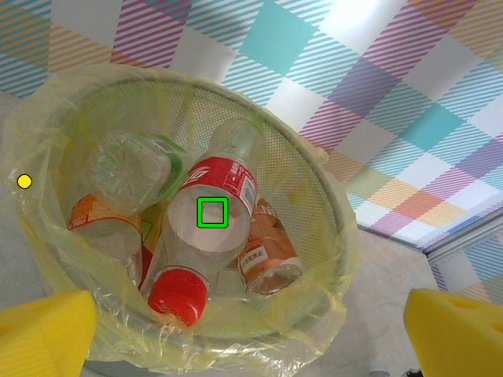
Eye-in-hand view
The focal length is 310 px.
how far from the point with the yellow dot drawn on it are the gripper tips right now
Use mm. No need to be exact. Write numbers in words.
one hundred fifty millimetres
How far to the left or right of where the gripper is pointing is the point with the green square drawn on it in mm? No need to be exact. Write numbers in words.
twenty-four millimetres left
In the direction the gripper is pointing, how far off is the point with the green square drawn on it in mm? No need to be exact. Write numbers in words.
one hundred fifteen millimetres
